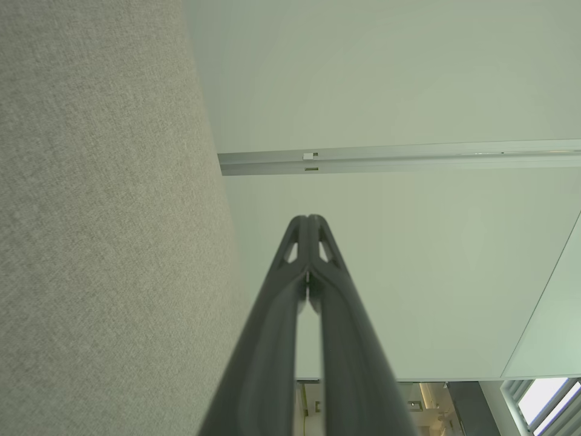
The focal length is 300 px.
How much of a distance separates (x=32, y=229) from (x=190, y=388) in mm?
226

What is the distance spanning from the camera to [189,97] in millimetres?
308

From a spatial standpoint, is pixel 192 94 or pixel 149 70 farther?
pixel 192 94

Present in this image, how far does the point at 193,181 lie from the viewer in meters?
0.313

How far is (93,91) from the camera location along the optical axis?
0.175 m

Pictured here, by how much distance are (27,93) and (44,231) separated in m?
0.066

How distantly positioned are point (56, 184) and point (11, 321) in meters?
0.067

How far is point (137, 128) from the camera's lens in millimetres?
218

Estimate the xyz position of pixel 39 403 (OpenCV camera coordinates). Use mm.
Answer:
(-123, 91, 141)

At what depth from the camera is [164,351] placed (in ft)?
0.810

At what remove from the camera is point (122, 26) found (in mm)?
201

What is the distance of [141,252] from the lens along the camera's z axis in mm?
222

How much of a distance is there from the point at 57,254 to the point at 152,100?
145 mm

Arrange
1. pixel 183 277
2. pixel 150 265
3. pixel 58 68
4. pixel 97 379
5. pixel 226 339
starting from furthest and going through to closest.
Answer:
pixel 226 339 > pixel 183 277 > pixel 150 265 > pixel 97 379 > pixel 58 68

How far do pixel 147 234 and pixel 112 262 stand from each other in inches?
1.59

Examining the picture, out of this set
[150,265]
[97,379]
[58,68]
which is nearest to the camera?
[58,68]

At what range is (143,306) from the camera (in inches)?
8.70

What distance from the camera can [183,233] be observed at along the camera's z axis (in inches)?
11.31

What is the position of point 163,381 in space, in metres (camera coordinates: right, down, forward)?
(-0.104, 0.136, 0.245)

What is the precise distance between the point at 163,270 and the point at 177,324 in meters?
0.055

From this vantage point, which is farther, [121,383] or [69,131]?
[121,383]

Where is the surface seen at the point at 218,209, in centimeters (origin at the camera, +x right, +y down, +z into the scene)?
(-9.2, -1.0, 38.6)

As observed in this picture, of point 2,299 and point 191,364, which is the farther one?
point 191,364
